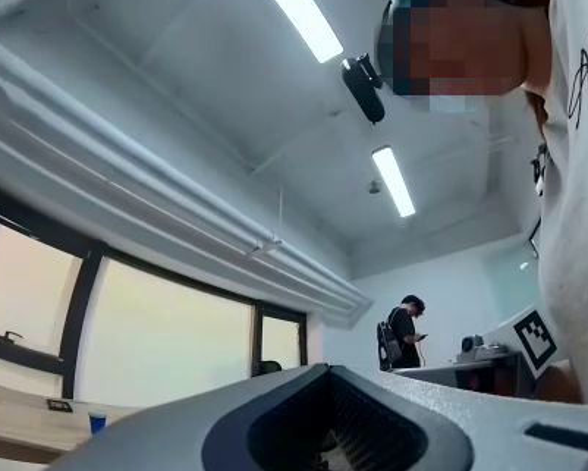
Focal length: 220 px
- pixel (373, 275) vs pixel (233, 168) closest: pixel (233, 168)
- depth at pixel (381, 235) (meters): 4.01
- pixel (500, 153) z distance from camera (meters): 2.29
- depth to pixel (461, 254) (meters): 2.89
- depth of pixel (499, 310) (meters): 2.17
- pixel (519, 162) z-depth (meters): 1.93
